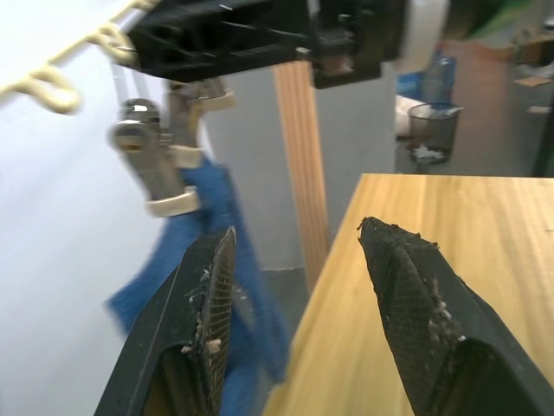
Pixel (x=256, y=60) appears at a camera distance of 11.0 cm.
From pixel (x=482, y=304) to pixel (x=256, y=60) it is 9.2 cm.
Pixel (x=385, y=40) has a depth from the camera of 11.2 cm.
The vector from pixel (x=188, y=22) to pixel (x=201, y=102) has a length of 4.5 cm.
